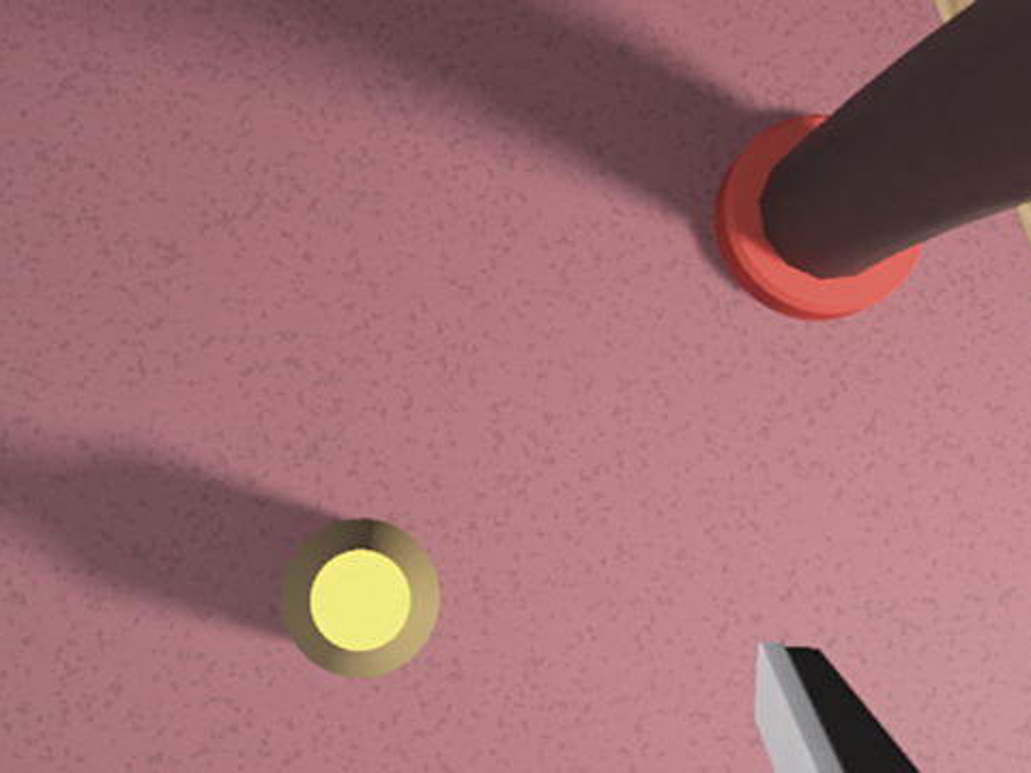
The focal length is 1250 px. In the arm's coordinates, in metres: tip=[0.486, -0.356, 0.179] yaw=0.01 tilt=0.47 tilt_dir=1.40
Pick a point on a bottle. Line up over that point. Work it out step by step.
Bottle: at (359, 598)
Spot straight below the gripper: (359, 603)
Offset right in the image ≈ 0.000 m
Offset up in the image ≈ 0.002 m
Image right, in the arm's axes = (cos(yaw), sin(yaw)) = (cos(0.01), sin(0.01)) = (1.000, 0.010)
Image up, in the arm's axes = (-sin(yaw), cos(yaw)) = (-0.010, 1.000)
Move = offset right · image right + offset up · image up = 0.000 · (1.000, 0.010) + 0.002 · (-0.010, 1.000) = (0.000, 0.002) m
Goal = tip + move = (0.486, -0.356) + (0.000, 0.002) = (0.486, -0.354) m
Length of the move = √(0.000² + 0.002²) = 0.002 m
Already lined up (within 0.02 m)? 0.002 < 0.02, so yes
